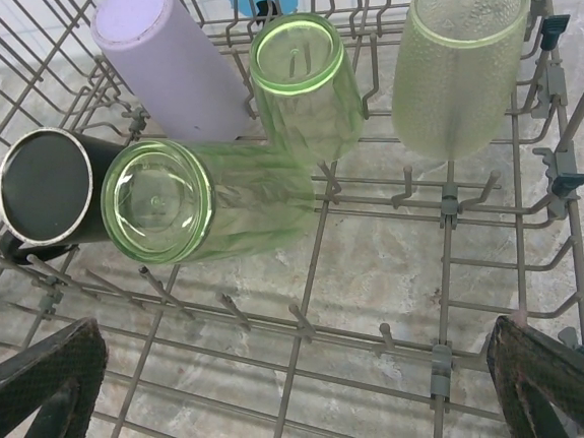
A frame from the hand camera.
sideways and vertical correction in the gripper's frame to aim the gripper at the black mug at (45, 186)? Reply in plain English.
Go 16.7 centimeters to the left and 3.8 centimeters down.
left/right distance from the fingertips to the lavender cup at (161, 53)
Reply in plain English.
Maybe 8.8 centimeters to the left.
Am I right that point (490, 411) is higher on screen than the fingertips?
No.
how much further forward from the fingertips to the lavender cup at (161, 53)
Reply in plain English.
20.5 centimeters from the fingertips.
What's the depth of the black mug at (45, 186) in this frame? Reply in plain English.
Around 26.4 centimeters.
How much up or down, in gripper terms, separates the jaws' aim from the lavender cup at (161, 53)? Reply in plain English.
Go 4.2 centimeters up.
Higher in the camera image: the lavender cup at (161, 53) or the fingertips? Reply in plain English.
The lavender cup at (161, 53) is higher in the camera image.
